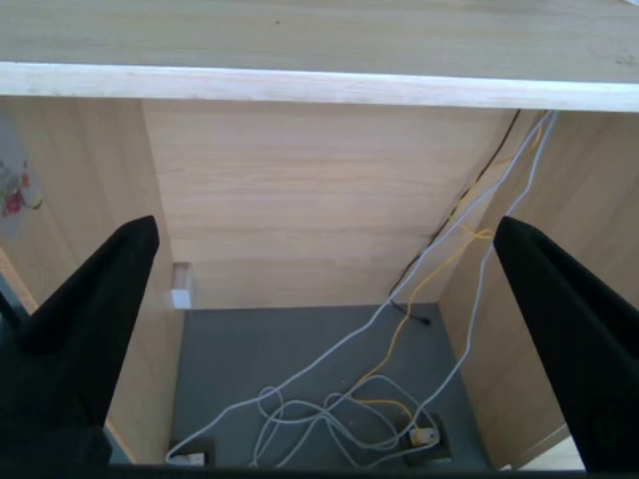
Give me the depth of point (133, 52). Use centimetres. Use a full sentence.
In camera coordinates, point (133, 52) has a depth of 21.3 cm.
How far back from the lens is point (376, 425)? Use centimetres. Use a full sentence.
The camera depth at point (376, 425) is 110.8 cm.
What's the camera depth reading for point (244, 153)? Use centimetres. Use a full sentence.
Looking through the camera, point (244, 153) is about 88.2 cm away.
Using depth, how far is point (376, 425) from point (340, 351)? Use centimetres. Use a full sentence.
The Euclidean distance from point (376, 425) to point (340, 351) measures 20.9 cm.
